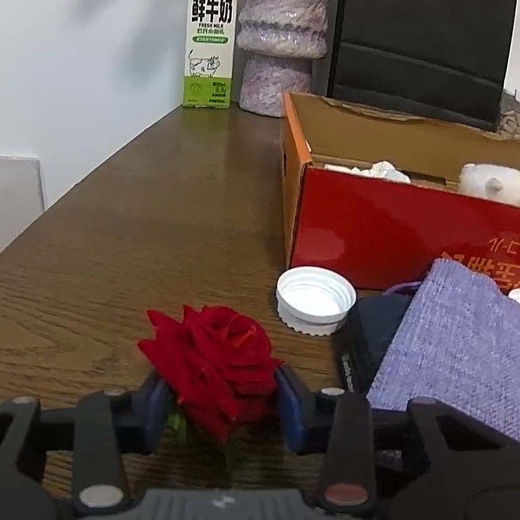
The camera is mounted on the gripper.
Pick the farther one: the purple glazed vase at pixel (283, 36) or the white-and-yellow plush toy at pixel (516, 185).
purple glazed vase
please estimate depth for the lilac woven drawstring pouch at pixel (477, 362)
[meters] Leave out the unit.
0.148
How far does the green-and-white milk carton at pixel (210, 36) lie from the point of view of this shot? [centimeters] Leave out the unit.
54.5
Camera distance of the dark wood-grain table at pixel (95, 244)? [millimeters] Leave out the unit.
268
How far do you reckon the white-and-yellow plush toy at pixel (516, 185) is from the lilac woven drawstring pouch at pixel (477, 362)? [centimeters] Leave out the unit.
26.8
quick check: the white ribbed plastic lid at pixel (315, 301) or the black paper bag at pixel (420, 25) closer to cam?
white ribbed plastic lid
